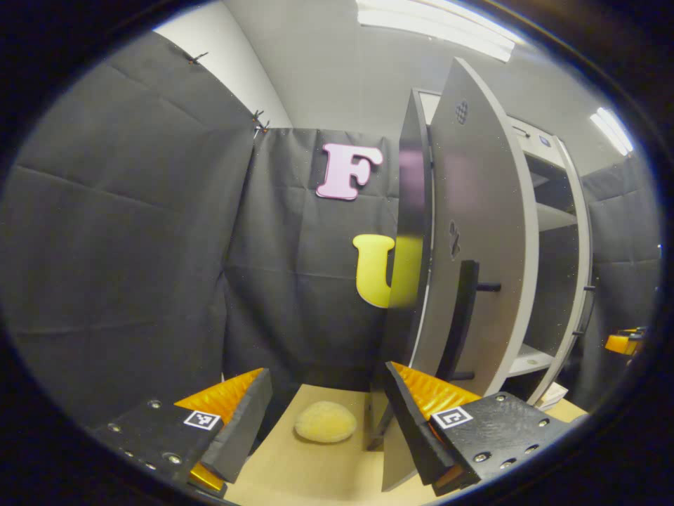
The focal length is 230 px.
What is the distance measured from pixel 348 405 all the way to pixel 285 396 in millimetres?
297

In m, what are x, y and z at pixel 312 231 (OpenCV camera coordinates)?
(-0.103, -0.101, 0.925)

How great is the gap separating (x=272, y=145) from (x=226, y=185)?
1.249ft

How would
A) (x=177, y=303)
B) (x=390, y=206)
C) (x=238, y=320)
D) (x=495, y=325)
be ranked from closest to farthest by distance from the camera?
(x=495, y=325), (x=177, y=303), (x=238, y=320), (x=390, y=206)

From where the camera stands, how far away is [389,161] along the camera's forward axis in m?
1.007

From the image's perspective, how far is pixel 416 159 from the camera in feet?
1.630

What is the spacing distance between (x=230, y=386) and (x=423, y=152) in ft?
1.814

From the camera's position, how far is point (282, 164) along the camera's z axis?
38.72 inches

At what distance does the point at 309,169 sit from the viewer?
991 millimetres

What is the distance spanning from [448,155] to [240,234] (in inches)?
32.25

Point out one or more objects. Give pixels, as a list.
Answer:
- wooden table (306, 471)

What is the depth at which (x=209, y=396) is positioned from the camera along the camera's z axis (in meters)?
0.083

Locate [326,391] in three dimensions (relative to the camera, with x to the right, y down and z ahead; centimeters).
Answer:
(-3.4, 66.3, 78.6)

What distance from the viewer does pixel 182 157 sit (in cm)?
56.7

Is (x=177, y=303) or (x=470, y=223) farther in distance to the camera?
(x=177, y=303)

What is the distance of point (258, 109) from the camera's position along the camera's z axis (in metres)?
1.068

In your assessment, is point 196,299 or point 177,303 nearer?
point 177,303

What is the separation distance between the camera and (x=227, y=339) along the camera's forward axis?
798 mm
